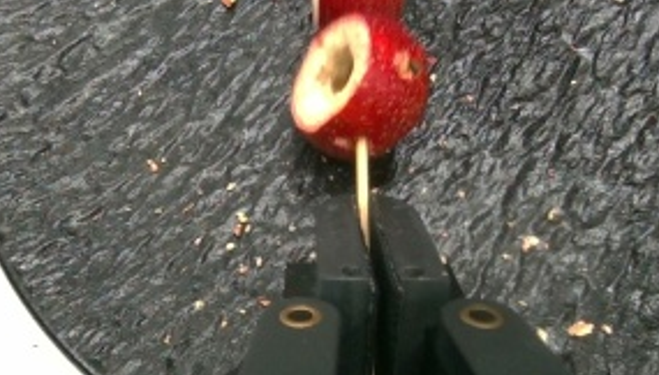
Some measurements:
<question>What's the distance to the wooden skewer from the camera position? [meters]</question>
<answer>0.10</answer>
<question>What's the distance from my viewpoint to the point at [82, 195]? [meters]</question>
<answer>0.11</answer>
